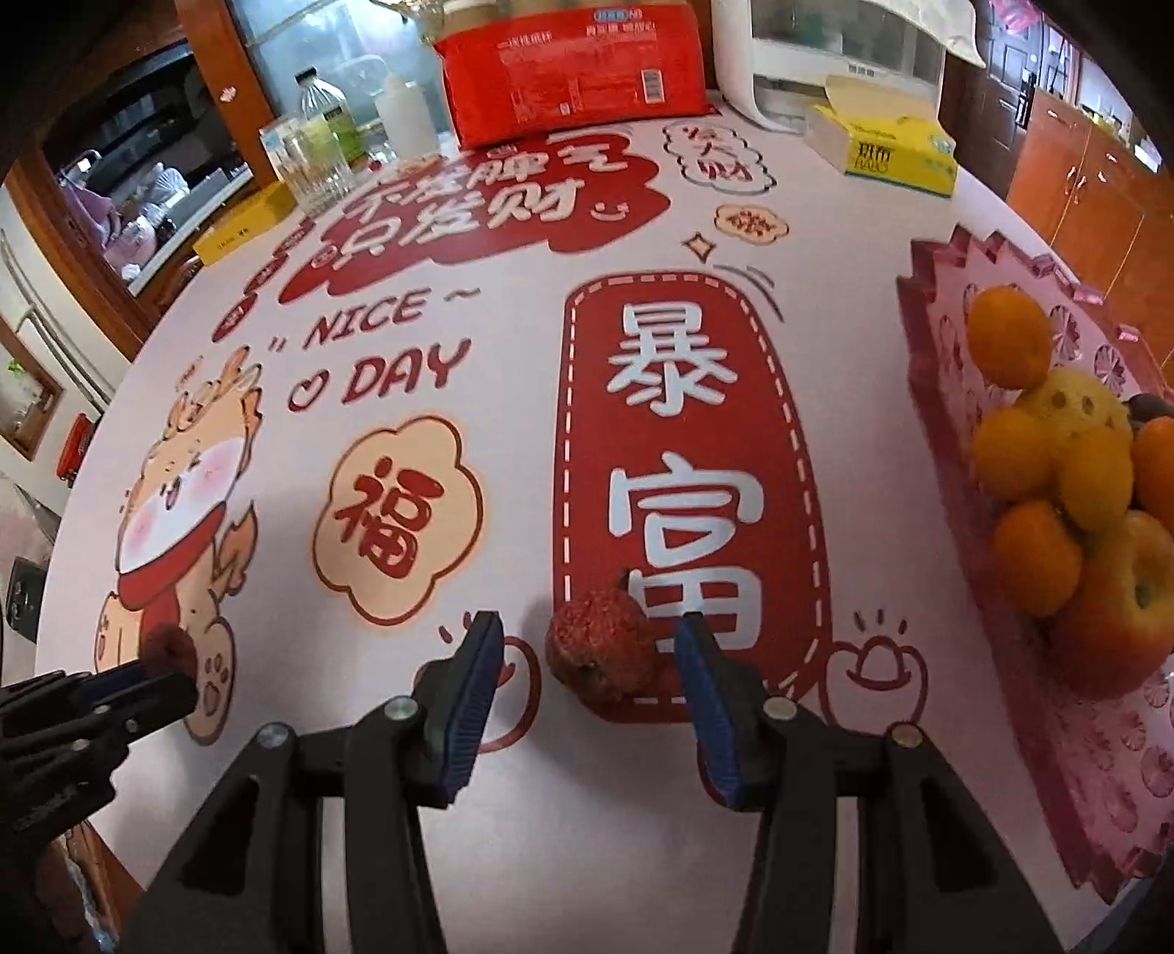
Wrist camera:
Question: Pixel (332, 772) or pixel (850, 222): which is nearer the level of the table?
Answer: Pixel (850, 222)

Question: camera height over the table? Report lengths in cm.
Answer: About 14 cm

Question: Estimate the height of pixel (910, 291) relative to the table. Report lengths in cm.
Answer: About 7 cm

